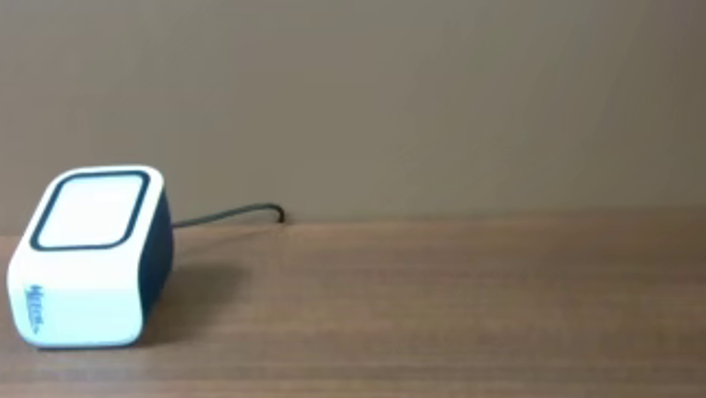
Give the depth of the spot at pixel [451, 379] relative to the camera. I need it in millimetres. Around 412mm.
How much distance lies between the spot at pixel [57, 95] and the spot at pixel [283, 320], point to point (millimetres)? Around 292mm.
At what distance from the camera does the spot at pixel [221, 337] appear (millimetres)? Around 473mm.
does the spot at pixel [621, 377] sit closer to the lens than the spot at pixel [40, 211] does Yep.
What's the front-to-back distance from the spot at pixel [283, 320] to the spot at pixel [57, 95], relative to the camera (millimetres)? Around 123mm.
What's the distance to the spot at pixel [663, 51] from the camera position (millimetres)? Around 557mm.
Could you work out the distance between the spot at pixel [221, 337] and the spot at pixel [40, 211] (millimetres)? Around 161mm.
